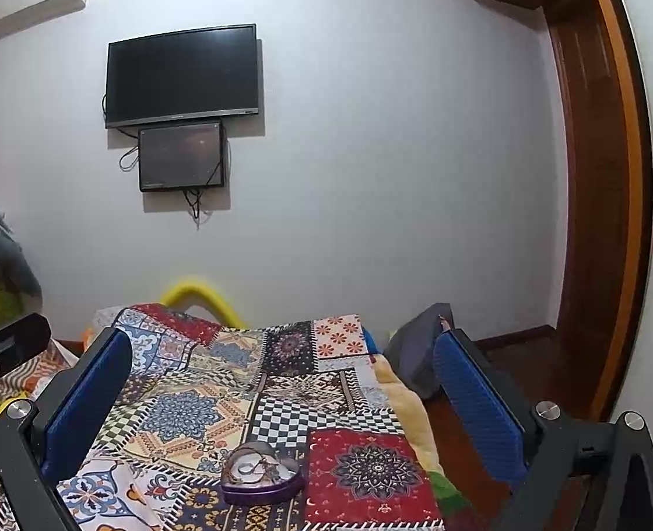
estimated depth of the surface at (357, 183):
1.62 m
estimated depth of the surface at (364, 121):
1.56 m
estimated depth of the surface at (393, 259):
1.72 m
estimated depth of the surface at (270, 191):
1.57 m
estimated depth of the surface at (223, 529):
0.31 m
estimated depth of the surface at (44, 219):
1.41 m
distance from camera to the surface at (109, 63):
1.25 m
